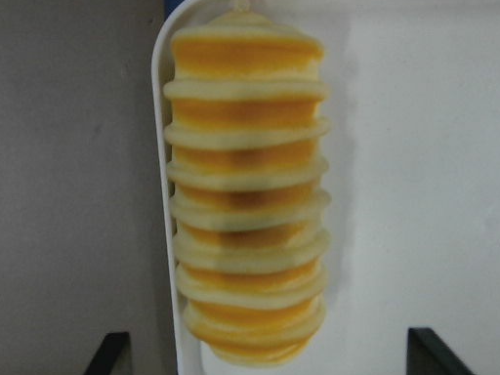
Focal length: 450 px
- tool-frame move to the white tray at 427,139: Right by 0.076 metres / up by 0.069 metres / forward by 0.053 metres.
- Fingers up or down in cam image for the bread at 245,186: Up.
- TCP lateral offset to the bread at 245,186: Left by 0.007 metres.
